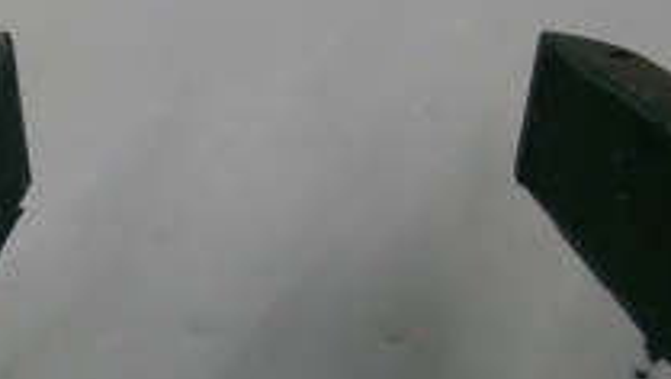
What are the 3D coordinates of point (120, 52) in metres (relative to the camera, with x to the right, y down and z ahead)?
(-0.054, -0.034, 0.168)

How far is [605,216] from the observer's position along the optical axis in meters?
0.094

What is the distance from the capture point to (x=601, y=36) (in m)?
0.150

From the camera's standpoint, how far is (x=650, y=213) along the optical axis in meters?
0.087

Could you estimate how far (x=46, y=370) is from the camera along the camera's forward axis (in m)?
0.132

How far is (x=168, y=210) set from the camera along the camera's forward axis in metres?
0.145

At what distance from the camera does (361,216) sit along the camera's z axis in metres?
0.139

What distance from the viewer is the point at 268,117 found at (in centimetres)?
15.2

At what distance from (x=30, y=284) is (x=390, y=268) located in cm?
7.4

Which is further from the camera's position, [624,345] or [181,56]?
[181,56]

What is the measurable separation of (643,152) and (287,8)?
102 millimetres

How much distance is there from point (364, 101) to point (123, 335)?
0.069 metres

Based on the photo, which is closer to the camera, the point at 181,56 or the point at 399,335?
the point at 399,335

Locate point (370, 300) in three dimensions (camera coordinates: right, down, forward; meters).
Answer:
(0.006, 0.020, 0.131)

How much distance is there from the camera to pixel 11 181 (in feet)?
0.321

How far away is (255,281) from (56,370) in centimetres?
4.2

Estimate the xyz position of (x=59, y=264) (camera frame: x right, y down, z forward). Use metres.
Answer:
(-0.058, 0.016, 0.142)

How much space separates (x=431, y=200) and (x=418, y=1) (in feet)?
0.167

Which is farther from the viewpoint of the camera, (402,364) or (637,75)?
(402,364)

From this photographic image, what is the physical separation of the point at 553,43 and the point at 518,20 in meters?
0.058

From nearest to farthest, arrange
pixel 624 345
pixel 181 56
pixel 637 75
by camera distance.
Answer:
1. pixel 637 75
2. pixel 624 345
3. pixel 181 56

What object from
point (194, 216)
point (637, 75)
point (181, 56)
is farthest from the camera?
point (181, 56)

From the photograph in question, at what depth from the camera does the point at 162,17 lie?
17.2 cm
